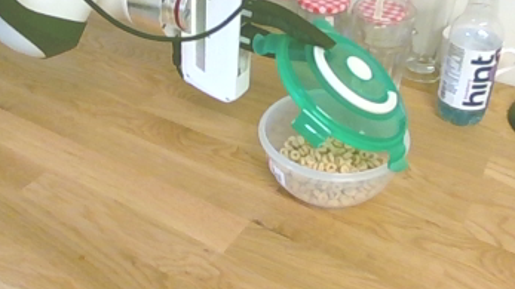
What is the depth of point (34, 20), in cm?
52.8
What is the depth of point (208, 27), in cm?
61.2
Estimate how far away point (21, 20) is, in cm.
51.7
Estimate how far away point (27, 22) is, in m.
0.52
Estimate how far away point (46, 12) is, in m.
0.54
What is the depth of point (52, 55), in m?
0.57
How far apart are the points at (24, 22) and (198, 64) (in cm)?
19.6
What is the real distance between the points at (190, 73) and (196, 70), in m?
0.01
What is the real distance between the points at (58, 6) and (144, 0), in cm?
9.5
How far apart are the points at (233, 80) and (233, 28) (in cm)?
6.5
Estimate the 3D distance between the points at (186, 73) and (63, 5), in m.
0.17
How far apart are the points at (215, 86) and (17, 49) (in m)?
0.21
